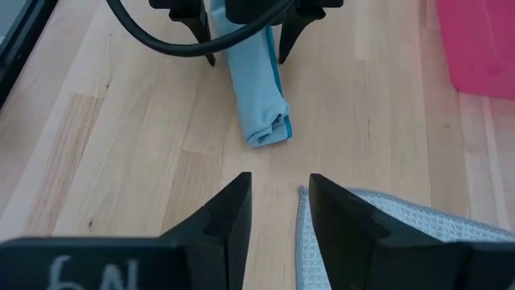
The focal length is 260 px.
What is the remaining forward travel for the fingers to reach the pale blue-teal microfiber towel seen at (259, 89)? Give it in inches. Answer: 7.2 in or so.
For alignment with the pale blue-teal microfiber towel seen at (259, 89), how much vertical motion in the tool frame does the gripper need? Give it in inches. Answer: That's 0.6 in up, gripper frame.
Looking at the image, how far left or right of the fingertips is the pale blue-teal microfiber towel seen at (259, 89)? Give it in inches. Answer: 0.3 in to the left, more or less.
